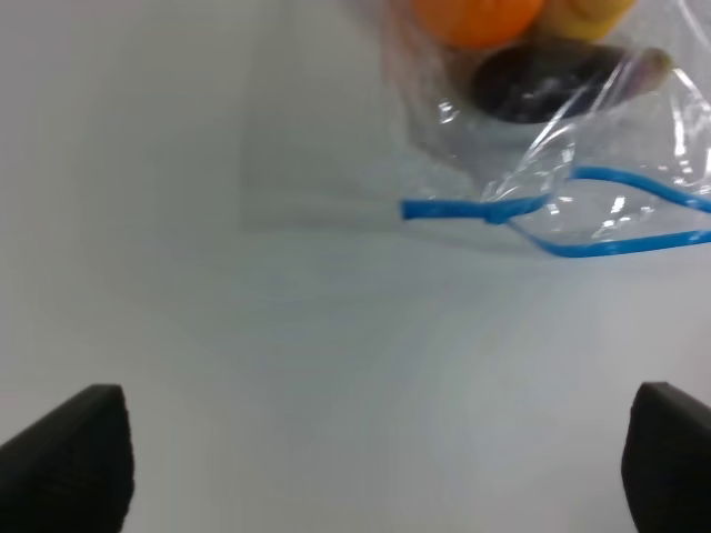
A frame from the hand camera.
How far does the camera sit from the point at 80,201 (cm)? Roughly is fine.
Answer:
Around 35 cm
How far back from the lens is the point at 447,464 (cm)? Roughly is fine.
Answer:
Around 42 cm
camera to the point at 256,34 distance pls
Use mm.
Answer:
Around 419 mm
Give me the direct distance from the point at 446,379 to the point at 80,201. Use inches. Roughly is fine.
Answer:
Around 9 in
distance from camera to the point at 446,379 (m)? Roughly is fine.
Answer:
Around 0.43 m
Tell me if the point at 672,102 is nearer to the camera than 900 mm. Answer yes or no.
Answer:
Yes
